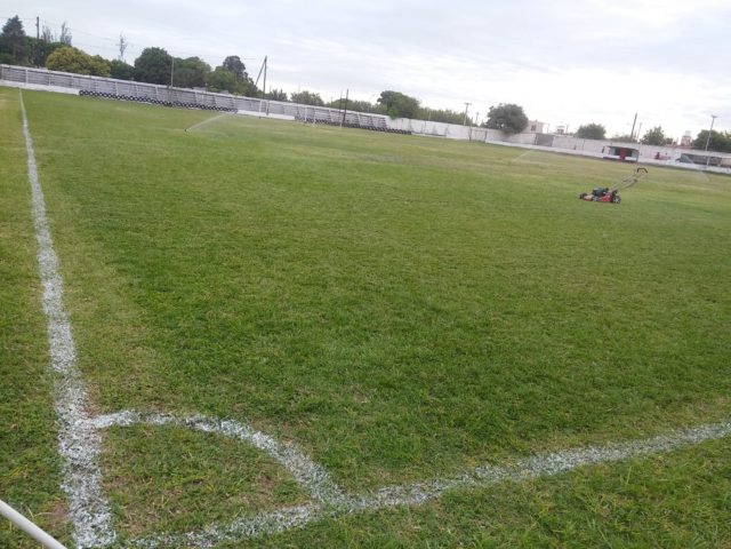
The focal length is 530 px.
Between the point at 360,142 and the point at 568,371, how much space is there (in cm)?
2684

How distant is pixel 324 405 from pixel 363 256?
3.20 m

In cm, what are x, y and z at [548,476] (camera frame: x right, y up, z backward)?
(92, -101, -266)

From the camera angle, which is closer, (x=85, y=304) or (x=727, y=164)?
(x=85, y=304)

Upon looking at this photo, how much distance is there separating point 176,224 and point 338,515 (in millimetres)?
4954

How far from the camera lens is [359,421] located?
9.63 ft

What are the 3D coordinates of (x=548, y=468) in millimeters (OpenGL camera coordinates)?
(939, -992, -2723)

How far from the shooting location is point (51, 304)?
3.97m

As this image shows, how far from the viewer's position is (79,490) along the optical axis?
2260mm

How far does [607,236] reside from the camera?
9.17 metres

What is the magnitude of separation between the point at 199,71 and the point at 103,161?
229ft

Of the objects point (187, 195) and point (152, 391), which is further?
point (187, 195)

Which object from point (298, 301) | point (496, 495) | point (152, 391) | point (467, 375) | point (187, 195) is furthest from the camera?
point (187, 195)

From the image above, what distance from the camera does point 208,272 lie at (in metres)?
4.93

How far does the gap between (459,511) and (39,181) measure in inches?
323

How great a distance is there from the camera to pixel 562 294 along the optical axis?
5.54m

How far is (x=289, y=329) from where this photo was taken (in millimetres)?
3965

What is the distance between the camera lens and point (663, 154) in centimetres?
6222

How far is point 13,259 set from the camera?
4.78m

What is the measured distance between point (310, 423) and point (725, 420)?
2.67m

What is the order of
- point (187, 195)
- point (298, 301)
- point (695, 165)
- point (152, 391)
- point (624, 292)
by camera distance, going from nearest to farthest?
point (152, 391)
point (298, 301)
point (624, 292)
point (187, 195)
point (695, 165)

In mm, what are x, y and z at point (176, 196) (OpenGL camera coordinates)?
(-2868, 1187, -8062)

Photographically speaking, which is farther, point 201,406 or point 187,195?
point 187,195
